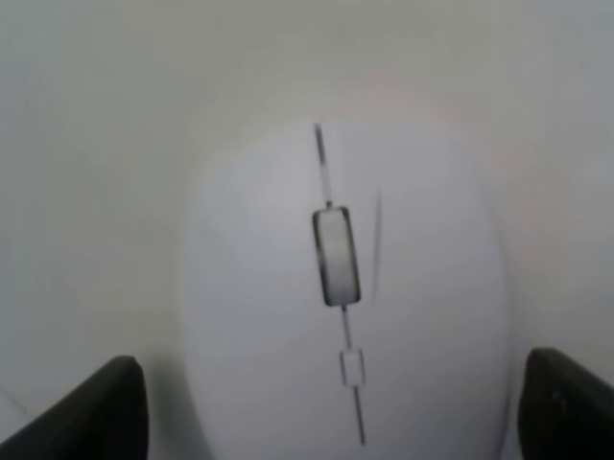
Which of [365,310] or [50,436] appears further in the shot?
[365,310]

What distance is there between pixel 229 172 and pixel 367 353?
44 millimetres

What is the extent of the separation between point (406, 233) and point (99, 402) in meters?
0.060

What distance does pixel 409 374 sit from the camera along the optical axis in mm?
110

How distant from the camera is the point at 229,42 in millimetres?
110

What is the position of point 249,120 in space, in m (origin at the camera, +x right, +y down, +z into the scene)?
(-0.011, -0.021, 0.115)

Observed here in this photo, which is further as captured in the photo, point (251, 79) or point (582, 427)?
point (251, 79)

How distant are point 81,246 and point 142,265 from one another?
0.042ft

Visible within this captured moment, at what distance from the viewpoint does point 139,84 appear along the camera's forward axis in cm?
11.1

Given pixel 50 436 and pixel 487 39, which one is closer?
pixel 50 436

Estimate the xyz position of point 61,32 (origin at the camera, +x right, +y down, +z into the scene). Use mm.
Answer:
(-44, -35, 107)

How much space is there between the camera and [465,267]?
0.370 feet

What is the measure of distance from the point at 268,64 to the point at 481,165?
0.048 meters

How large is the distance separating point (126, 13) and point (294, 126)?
0.036m

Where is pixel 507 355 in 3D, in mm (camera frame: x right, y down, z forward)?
(40, 25, 117)

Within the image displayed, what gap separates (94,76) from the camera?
4.32 inches

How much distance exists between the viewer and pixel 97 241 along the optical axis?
4.77 inches

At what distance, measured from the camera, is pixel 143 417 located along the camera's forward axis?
10.8 centimetres

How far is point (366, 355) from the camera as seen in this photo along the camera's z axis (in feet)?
0.356

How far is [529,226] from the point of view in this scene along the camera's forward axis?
0.420ft
